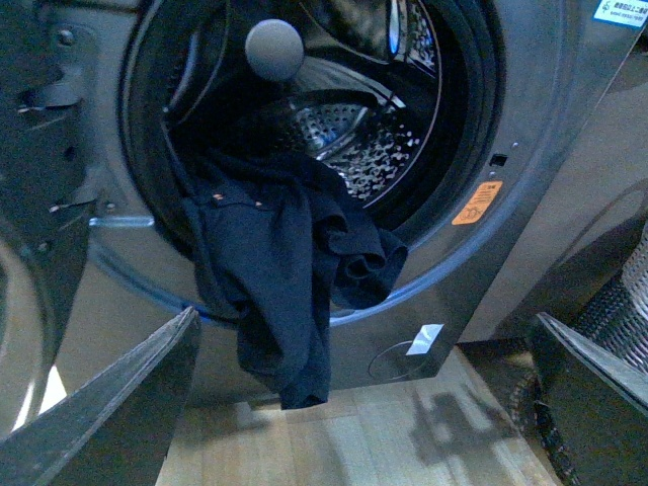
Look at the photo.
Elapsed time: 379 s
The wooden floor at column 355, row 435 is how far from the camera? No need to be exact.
Seen from the camera, the wooden floor at column 355, row 435 lies at a depth of 68 centimetres.

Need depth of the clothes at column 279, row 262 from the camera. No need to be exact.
From where the picture was taken, the clothes at column 279, row 262 is about 37 centimetres away.

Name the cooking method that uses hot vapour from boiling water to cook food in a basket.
Steaming

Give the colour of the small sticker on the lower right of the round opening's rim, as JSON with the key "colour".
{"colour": "orange"}

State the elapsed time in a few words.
379 seconds

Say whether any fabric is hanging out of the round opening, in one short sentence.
Yes, some fabric is hanging out of the opening.

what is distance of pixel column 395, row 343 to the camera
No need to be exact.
Pixel column 395, row 343 has a depth from the camera of 66 centimetres.

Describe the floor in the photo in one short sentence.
The floor is light-coloured and looks like wooden planks.

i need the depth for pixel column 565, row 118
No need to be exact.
Relative to the camera, pixel column 565, row 118 sits at a depth of 43 centimetres.

